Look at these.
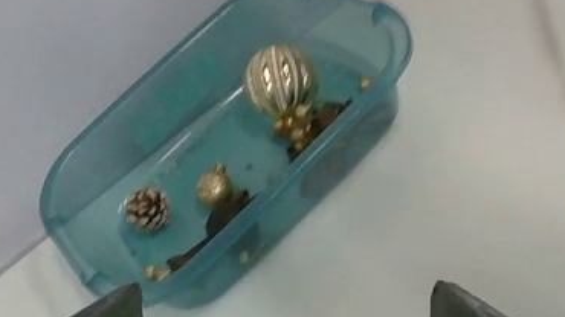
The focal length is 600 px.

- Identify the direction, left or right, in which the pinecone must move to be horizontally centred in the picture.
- Right.
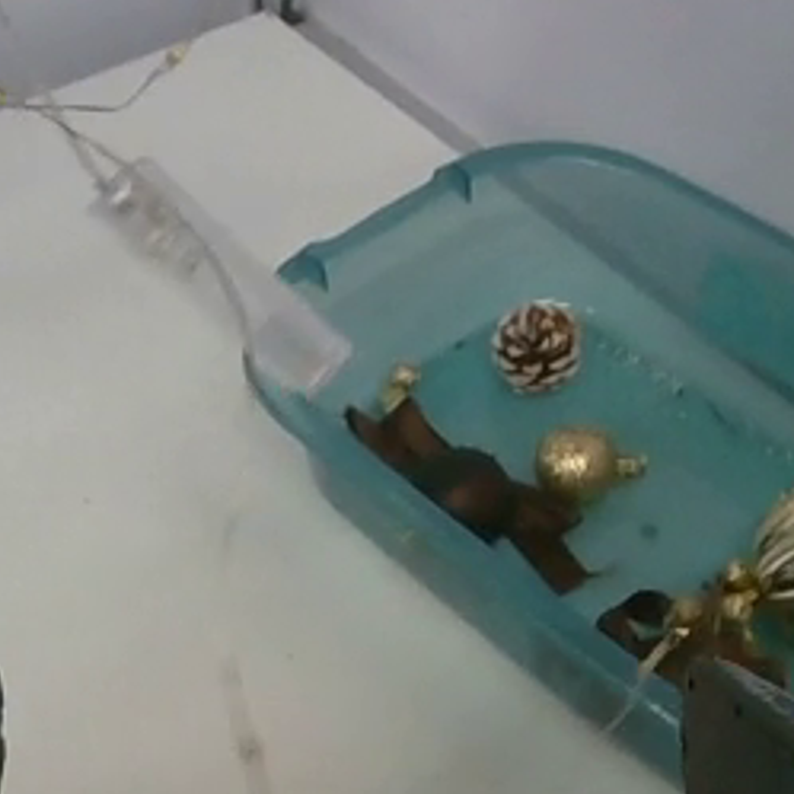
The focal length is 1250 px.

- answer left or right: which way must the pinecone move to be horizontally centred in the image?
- Left.
